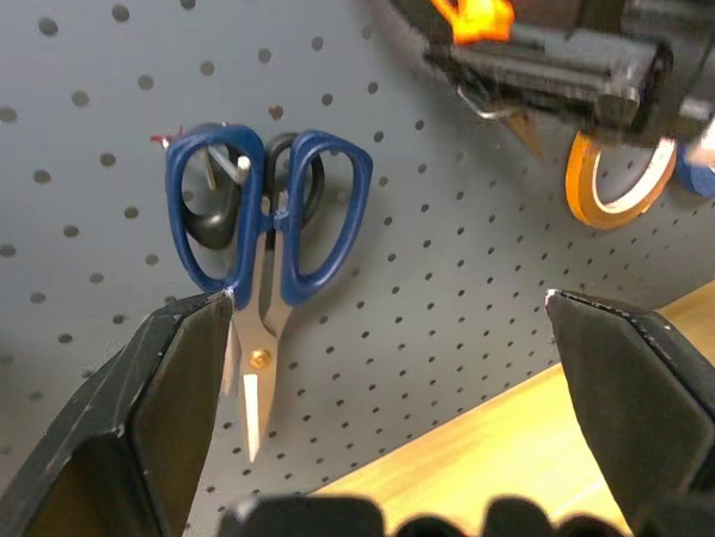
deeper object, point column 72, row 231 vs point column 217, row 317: point column 72, row 231
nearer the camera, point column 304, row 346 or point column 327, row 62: point column 327, row 62
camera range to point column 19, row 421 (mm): 225
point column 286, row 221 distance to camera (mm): 196
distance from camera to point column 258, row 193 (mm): 190
